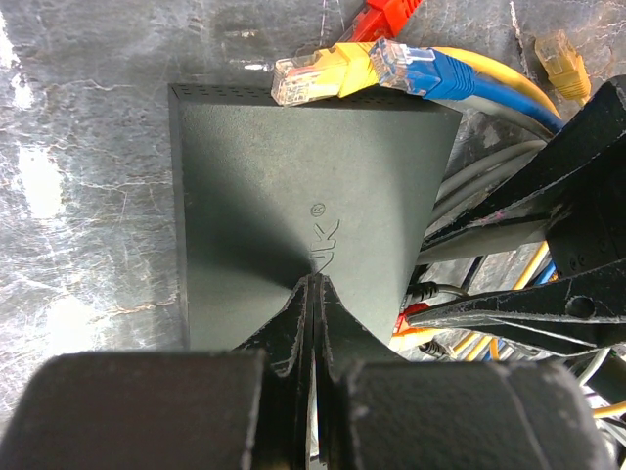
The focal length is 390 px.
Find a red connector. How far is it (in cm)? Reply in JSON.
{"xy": [383, 19], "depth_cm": 12.8}
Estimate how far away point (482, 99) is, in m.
0.145
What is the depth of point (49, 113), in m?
0.107
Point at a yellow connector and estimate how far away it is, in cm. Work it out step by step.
Position in the image: (339, 70)
Opposite edges: (273, 81), (371, 64)
Apparent size = √((371 - 273)² + (81 - 64)²) = 99 px
Physical size ≈ 3.0 cm
Distance = focal length × physical size / apparent size = 390 × 3.0 / 99 = 11.8 cm
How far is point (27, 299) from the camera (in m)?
0.133
